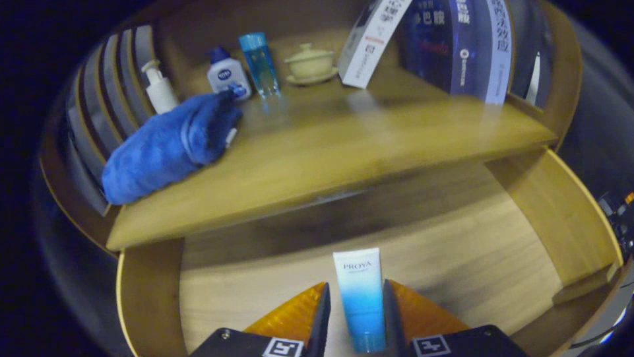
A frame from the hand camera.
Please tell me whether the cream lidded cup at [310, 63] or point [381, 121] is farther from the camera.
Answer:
The cream lidded cup at [310, 63].
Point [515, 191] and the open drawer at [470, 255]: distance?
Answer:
About 127 millimeters.
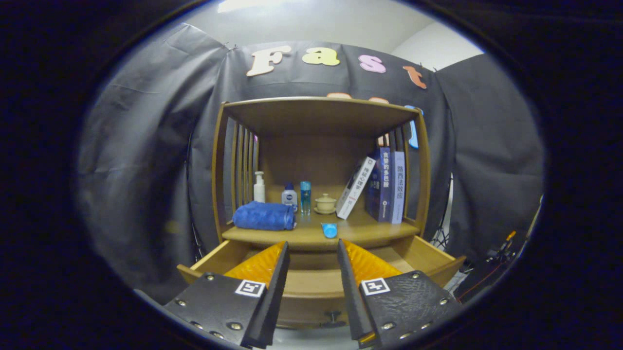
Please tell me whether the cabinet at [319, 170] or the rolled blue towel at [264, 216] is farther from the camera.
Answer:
The cabinet.
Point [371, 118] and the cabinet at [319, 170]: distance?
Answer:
About 337 millimeters.
